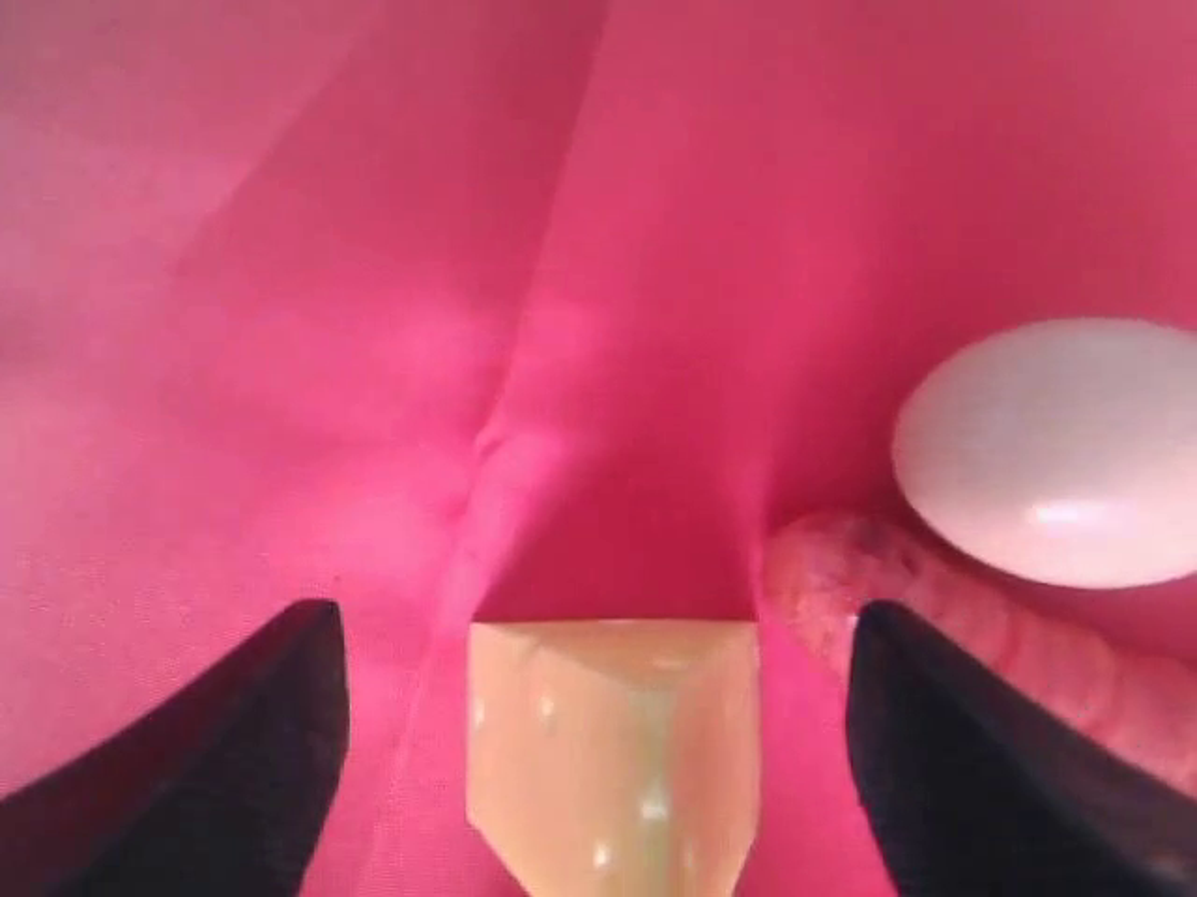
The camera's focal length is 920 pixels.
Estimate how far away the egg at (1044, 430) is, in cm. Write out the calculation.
True size ~ 4.0 cm
Endpoints: (1044, 322), (1044, 582)
Size in the image = 582 - 322 = 260 px
Distance = focal length * true size / size in the image = 920 * 4.0 / 260 = 14.2 cm
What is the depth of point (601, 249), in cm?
17.2
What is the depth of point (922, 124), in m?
0.18
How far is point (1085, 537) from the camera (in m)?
0.13
